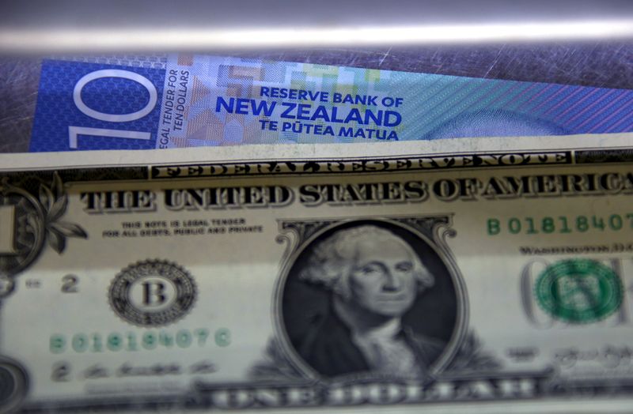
> Say the depth of the green serial number located at column 138, row 340.
a. 22 cm b. 11 cm
a.
> Along the viewing direction, how far away is the oval portrait frame located at column 384, row 222?
a. 9 cm b. 23 cm c. 14 cm
b.
> What's the z-distance of the surface at column 589, row 161 from the camera?
a. 23 cm b. 13 cm c. 39 cm
a.
> Please determine how far apart the green serial number located at column 138, row 340 and the oval portrait frame located at column 384, row 222 are.
a. 4 cm b. 6 cm
b.
> What is the true 3D distance from the surface at column 589, row 161 to the surface at column 85, row 230?
a. 11 cm b. 22 cm c. 44 cm
a.
